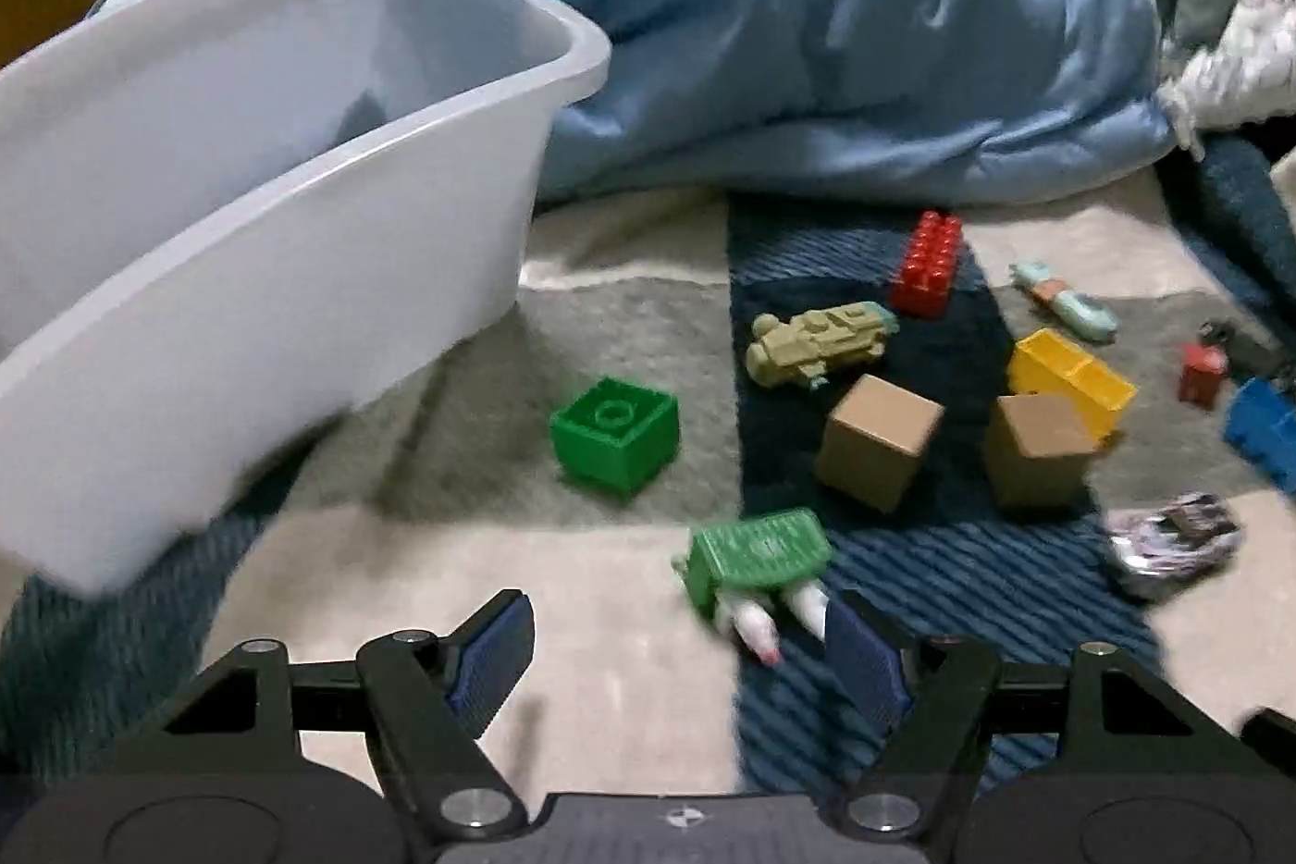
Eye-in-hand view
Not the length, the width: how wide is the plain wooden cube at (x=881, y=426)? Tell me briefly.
About 3.1 centimetres, judging by the image.
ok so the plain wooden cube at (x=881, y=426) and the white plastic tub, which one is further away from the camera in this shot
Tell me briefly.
The plain wooden cube, by depth.
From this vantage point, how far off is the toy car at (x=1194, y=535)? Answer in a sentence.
The toy car at (x=1194, y=535) sits about 18.0 centimetres away.
